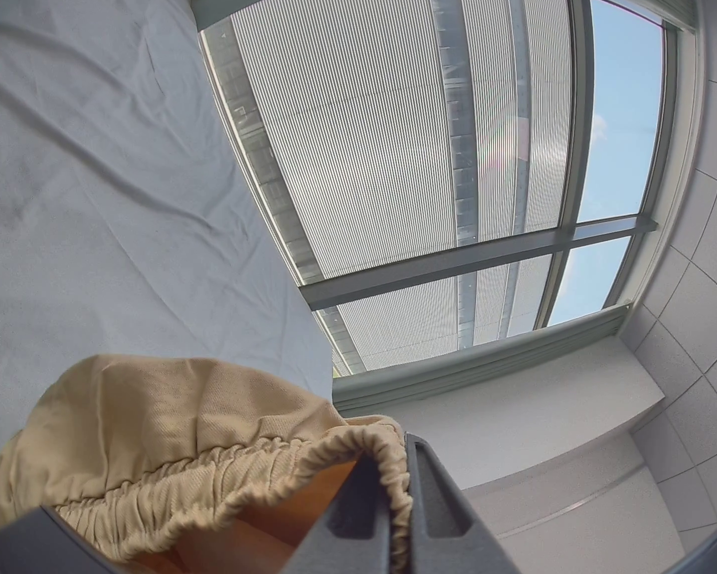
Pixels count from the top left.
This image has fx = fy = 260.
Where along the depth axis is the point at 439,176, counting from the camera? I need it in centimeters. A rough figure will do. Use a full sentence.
Measured from the camera, the point at 439,176 is 118cm away.
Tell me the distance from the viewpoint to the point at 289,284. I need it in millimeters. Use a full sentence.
From the viewpoint of this photo, the point at 289,284 is 1215mm away.
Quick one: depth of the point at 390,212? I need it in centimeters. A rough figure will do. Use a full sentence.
The depth of the point at 390,212 is 128cm.
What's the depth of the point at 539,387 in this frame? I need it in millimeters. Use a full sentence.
The z-distance from the camera to the point at 539,387 is 1728mm.
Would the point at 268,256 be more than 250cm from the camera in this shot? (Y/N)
N
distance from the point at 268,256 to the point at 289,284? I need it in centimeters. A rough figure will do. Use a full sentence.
distance from the point at 268,256 to the point at 289,284 is roughly 21cm
